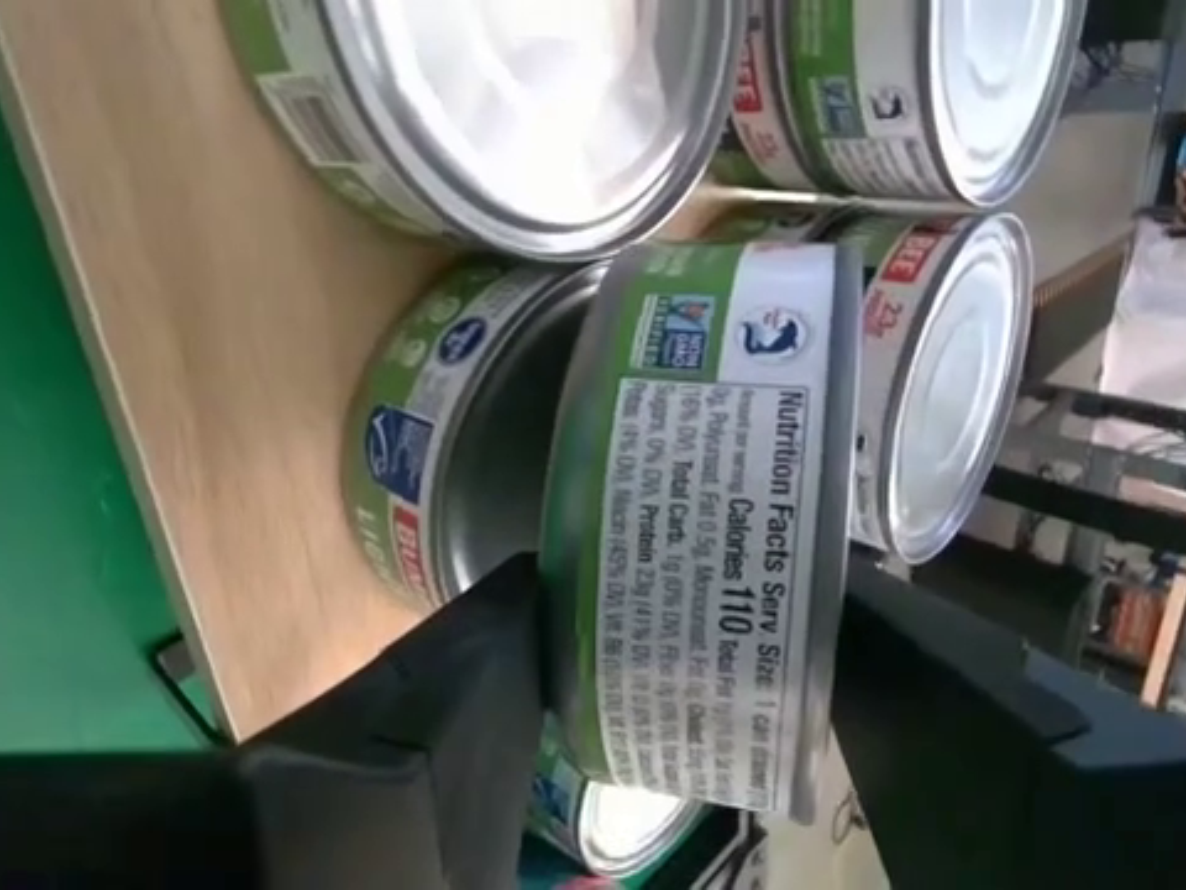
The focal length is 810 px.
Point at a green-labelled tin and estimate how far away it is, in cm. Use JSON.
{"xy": [712, 446], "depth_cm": 9.1}
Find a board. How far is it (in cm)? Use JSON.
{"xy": [134, 295], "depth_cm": 12.0}
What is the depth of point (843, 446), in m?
0.089
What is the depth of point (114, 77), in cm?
11.1
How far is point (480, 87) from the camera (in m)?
0.117
